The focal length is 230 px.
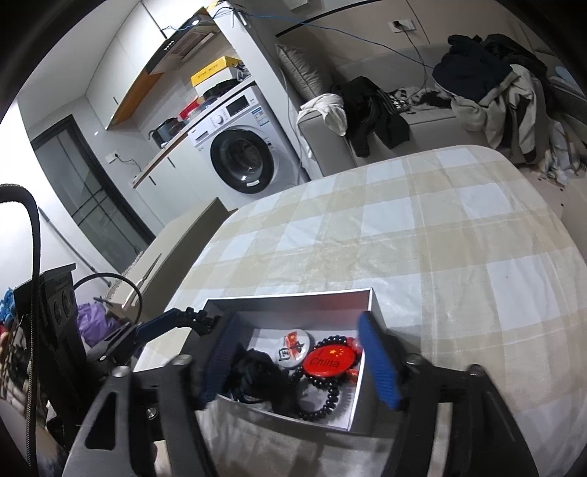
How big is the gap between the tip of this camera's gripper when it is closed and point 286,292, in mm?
158

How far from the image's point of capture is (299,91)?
42.53 inches

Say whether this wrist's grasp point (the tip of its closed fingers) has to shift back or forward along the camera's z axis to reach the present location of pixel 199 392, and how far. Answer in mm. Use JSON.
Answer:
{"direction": "back", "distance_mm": 69}

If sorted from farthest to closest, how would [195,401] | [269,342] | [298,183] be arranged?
[298,183] > [269,342] > [195,401]

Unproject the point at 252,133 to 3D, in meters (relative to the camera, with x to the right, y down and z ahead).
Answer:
(-0.274, -0.694, 1.142)

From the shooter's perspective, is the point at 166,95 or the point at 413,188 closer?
the point at 413,188

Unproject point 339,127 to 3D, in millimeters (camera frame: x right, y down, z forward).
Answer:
(174, -571, 889)

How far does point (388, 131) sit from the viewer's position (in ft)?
2.774

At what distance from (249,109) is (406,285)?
4.252 feet

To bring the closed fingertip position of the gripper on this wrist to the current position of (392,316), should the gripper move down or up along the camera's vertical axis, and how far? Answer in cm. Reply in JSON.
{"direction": "down", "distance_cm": 2.1}

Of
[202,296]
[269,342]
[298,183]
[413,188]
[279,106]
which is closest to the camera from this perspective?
[269,342]

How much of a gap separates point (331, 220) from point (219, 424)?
12.77 inches

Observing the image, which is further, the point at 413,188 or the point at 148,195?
the point at 148,195

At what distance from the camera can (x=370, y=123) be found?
0.884 meters

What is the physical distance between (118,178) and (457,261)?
2.674 meters

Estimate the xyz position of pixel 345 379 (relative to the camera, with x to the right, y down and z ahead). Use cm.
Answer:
(3.7, 10.3, 16.4)

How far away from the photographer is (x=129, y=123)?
1.719 m

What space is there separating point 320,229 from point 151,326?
27.1cm

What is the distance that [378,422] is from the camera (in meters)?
0.130

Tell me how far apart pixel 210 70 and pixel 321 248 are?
4.968 feet

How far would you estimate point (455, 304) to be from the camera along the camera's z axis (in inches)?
6.54

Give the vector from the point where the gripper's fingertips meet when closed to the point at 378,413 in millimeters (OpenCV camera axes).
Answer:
(59, 86, 7)

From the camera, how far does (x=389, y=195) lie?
0.333m

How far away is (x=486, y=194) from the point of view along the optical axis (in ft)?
0.744

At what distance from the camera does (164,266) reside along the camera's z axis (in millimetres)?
493

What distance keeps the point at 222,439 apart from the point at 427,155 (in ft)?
1.798
